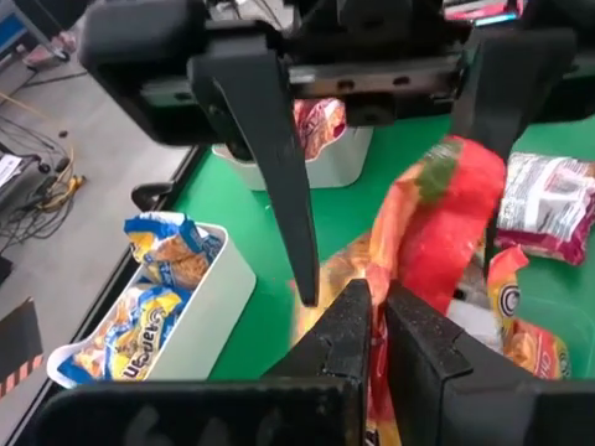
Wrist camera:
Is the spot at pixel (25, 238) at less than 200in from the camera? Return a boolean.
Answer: True
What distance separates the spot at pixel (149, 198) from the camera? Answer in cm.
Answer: 66.8
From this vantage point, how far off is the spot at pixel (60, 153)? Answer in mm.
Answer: 3142
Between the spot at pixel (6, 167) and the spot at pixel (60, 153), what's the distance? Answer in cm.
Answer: 35.7
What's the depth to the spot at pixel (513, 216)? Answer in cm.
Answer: 35.0
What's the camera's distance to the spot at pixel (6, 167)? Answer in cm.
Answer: 308.5
